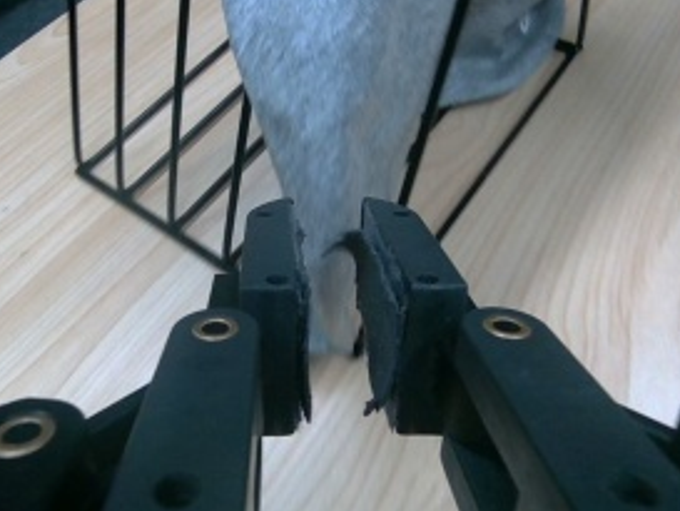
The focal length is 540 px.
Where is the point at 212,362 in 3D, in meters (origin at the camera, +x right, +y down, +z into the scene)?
(-0.016, 0.013, 0.067)

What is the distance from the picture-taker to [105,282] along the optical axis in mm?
214

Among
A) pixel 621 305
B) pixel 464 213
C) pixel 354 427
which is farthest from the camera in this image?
pixel 464 213

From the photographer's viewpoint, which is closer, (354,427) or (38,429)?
(38,429)

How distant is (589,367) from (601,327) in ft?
0.053

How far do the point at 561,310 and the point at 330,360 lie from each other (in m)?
0.086

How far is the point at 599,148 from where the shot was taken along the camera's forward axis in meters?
0.242

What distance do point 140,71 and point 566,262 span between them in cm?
23.3

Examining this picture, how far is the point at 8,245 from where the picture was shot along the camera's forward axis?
22.7 cm

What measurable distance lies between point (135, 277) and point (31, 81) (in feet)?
0.515

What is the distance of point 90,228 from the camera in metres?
0.230

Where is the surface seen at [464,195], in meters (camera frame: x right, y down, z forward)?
(0.051, -0.025, 0.231)

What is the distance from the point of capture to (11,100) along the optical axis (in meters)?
0.278

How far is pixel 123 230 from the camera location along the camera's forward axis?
0.749 feet

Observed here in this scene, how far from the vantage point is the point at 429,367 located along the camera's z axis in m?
0.083

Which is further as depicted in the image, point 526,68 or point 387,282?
point 526,68

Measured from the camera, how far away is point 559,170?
0.237 meters

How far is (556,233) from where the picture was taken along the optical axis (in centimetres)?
22.0

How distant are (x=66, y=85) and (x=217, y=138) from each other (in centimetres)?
10.3

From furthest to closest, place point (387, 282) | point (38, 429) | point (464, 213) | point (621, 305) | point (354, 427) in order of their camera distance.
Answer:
point (464, 213), point (621, 305), point (354, 427), point (387, 282), point (38, 429)

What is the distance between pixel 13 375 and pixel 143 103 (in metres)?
0.149

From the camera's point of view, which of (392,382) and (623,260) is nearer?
(392,382)

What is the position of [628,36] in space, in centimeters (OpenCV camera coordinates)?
(14.2, -10.9, 28.0)
